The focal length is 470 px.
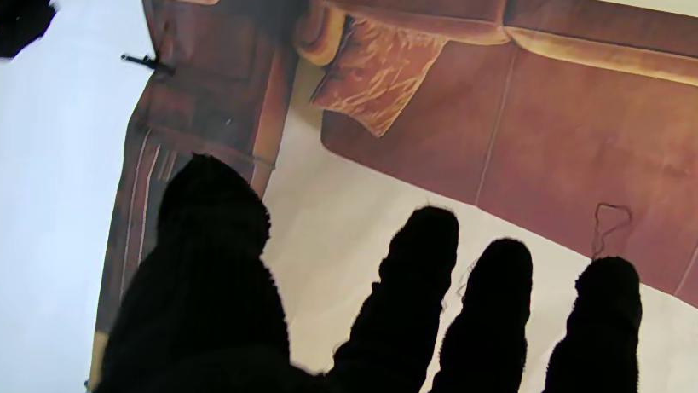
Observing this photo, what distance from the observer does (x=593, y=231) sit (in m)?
0.633

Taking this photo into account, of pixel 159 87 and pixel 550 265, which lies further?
pixel 159 87

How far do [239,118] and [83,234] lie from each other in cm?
60.0

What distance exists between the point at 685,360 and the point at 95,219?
132.6 cm

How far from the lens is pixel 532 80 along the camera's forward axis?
70.1 centimetres

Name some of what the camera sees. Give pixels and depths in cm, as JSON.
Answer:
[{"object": "sofa", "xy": [606, 118], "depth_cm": 62.6}]

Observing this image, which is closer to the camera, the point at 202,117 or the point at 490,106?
the point at 490,106

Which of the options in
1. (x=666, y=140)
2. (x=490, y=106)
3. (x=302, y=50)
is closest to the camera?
(x=666, y=140)

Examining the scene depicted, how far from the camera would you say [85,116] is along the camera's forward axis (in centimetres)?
116.9

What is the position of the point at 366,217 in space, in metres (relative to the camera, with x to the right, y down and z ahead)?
(0.037, 0.041, 0.895)

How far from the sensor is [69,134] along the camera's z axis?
3.824ft

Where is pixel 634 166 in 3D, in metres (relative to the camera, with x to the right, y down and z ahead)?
(0.390, -0.041, 0.600)

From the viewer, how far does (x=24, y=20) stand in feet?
1.443

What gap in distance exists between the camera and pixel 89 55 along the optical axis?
112.0cm

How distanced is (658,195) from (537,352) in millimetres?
285

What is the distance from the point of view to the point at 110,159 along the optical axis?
1.244 m

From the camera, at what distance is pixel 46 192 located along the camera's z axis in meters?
1.188

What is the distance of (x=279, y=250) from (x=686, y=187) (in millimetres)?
768
